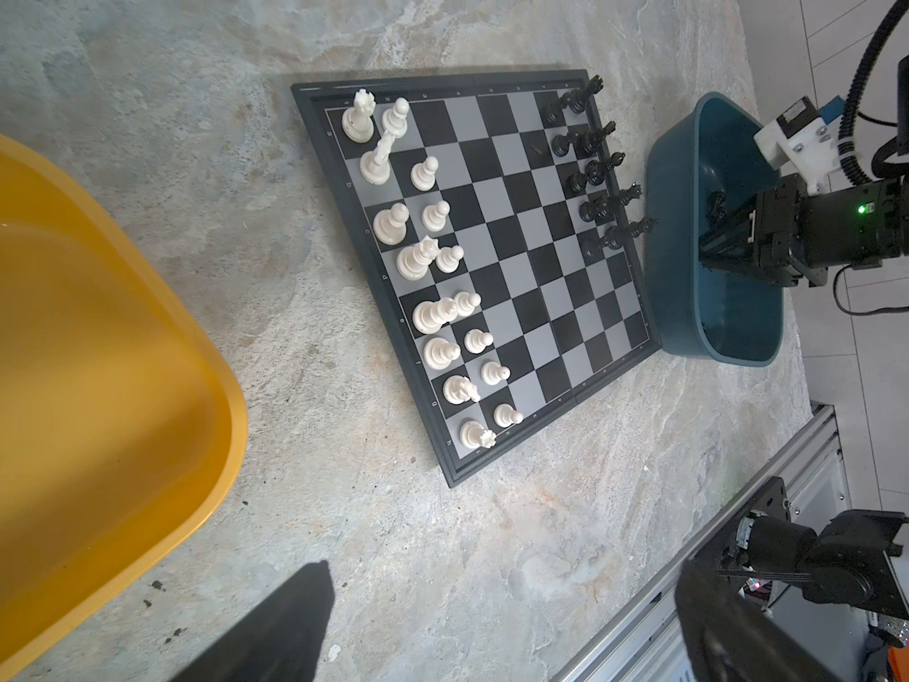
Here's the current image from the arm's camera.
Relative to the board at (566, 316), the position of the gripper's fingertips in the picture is lower.
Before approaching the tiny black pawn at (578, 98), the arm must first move 69 mm to the right and 132 mm up.
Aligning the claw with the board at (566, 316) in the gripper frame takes 56 mm to the right and 23 mm down.
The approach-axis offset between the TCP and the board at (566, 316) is 241 mm.
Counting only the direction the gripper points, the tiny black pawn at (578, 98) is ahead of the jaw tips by 325 mm.
